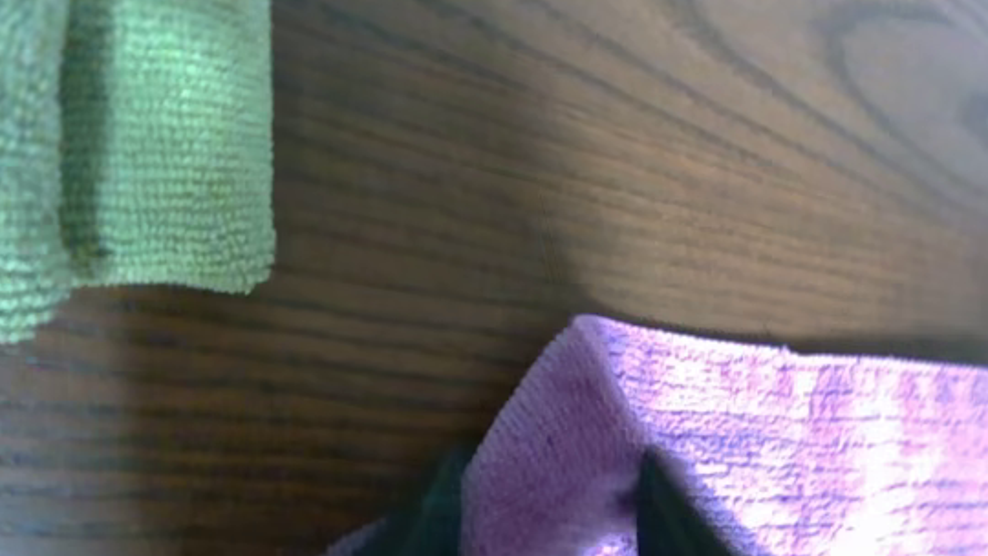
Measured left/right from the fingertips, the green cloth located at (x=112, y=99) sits 0.058 m to the left.
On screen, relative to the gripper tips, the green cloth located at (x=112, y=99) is higher.
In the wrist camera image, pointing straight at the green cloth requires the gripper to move up.
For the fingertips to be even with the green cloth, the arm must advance 0.011 m.
